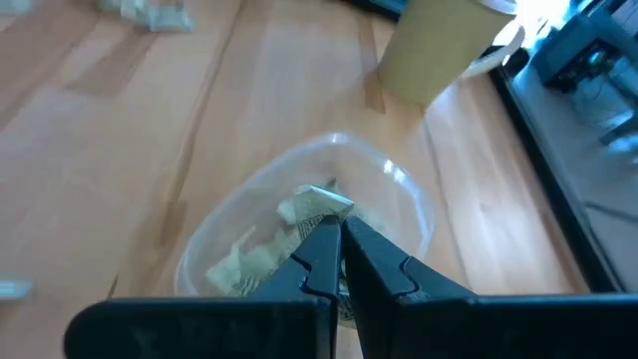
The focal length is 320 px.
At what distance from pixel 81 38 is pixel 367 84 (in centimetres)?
25.3

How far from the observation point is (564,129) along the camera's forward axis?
2443mm

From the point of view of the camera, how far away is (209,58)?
28.3 centimetres

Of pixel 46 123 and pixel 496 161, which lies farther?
pixel 496 161

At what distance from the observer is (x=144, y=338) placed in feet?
0.115

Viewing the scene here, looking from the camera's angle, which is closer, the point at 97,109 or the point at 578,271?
the point at 97,109

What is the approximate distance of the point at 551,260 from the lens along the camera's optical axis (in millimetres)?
284

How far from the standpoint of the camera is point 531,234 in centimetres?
29.6

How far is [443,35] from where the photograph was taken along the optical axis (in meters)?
0.292

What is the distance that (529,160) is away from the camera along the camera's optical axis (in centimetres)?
36.7

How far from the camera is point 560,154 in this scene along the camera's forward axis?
2.187 metres

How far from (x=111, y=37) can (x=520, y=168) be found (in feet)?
1.352

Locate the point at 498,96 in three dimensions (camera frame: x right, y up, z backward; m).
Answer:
(0.246, 0.110, -0.437)

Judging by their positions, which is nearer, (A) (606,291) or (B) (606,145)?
(A) (606,291)

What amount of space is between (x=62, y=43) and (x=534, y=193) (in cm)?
43.9

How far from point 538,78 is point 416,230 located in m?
3.354

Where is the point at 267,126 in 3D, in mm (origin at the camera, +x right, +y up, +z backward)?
(-39, 41, -260)
